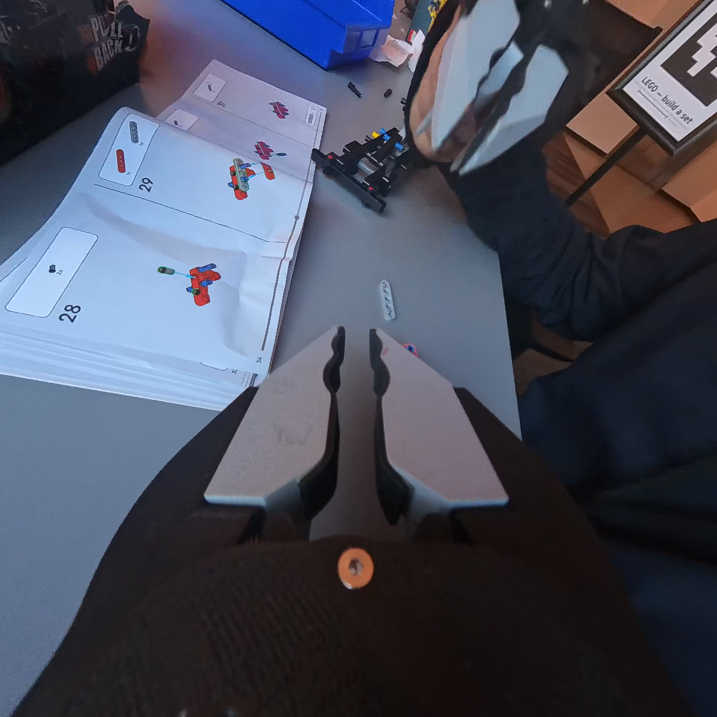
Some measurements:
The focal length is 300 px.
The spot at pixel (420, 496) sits 6.6 cm from the camera.
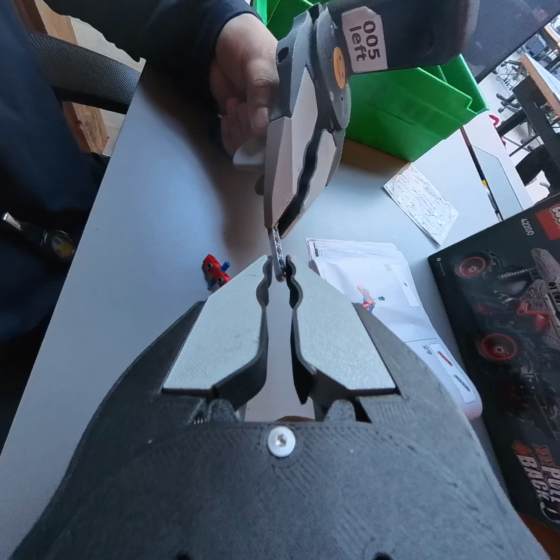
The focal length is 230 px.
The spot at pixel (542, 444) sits 20.2 cm from the camera.
